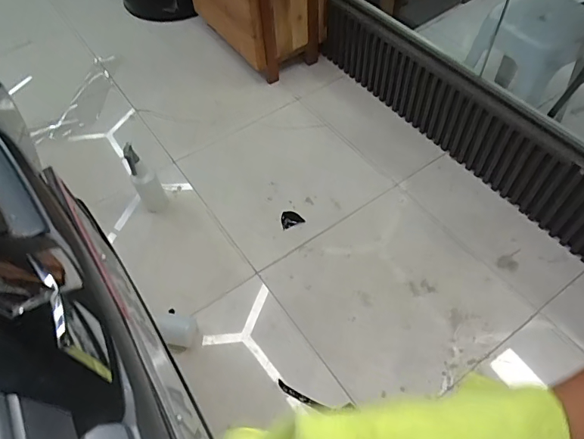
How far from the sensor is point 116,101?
6.337 ft

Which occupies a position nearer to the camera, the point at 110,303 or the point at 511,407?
the point at 511,407

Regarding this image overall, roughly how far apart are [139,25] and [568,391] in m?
2.34

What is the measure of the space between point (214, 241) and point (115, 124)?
781mm

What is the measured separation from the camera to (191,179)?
1.62 m

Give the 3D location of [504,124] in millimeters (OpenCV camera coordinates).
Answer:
(651, -291, 1331)

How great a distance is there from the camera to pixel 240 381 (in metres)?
1.21

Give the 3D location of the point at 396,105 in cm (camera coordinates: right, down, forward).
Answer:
(43.3, -47.4, 180.7)

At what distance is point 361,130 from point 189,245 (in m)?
0.82

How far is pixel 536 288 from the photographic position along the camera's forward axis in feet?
4.53

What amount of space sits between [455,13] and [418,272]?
1.63 m

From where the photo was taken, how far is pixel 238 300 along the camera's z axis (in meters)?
1.36

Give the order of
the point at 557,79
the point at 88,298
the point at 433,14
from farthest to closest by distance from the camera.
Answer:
the point at 433,14 > the point at 557,79 > the point at 88,298

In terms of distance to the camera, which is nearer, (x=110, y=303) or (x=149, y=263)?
(x=110, y=303)

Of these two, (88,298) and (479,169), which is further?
(479,169)

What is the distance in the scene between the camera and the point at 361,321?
1.27 metres

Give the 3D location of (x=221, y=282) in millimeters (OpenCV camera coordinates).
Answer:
(-226, 202, 1387)

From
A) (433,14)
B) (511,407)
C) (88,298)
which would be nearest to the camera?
(511,407)

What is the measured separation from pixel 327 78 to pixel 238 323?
1.20 m

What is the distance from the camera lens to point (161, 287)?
1.33 metres

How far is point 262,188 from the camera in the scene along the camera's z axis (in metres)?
1.57

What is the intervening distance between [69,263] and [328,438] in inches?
12.14

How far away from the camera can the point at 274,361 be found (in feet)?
3.95
